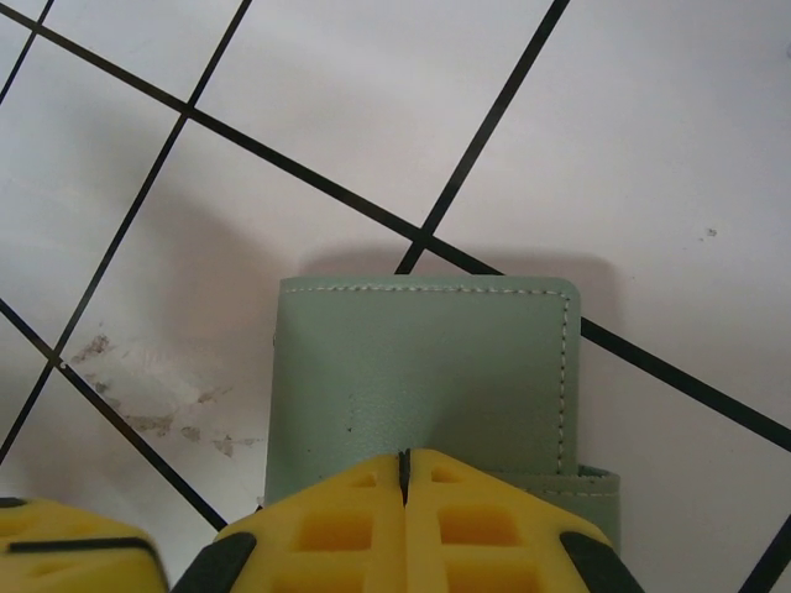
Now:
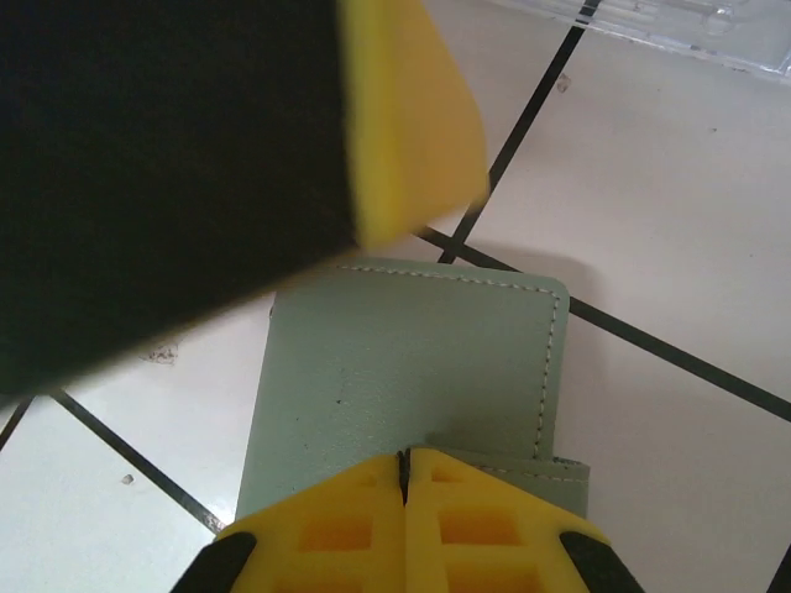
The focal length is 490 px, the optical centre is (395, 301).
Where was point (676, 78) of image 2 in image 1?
out of view
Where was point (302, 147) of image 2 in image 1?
moved
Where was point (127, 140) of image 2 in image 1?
moved
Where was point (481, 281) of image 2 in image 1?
moved
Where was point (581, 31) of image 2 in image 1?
out of view
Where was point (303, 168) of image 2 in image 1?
moved
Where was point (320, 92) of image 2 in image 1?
moved
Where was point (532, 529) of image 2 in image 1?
on the gripper
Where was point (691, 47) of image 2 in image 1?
out of view
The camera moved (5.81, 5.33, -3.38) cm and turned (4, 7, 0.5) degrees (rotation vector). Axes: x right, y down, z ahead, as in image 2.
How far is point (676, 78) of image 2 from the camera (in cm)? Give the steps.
Match in image 1: out of view, so can't triangulate
Depth by eye ≈ 13.0 cm
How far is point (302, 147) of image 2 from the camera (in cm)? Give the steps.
Match in image 1: it moved, so can't triangulate
Depth by eye ≈ 4.5 cm
